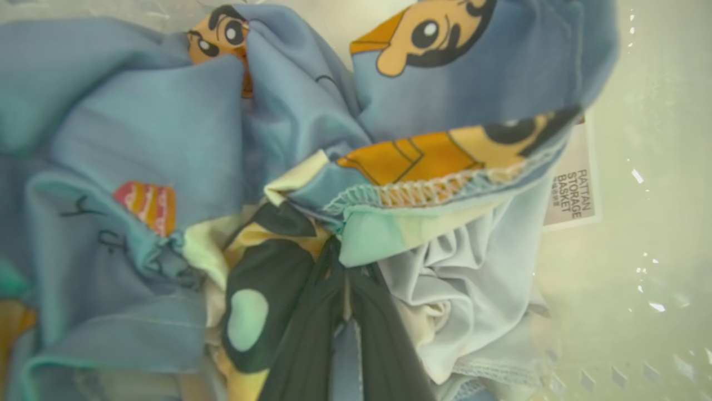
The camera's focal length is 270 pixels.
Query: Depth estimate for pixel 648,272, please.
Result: 12.3 centimeters
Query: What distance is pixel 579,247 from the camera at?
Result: 13.2 centimeters
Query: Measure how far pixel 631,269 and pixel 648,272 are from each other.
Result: 0.7 centimeters
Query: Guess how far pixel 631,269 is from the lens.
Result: 12.6 centimeters
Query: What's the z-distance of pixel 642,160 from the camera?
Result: 11.5 centimeters
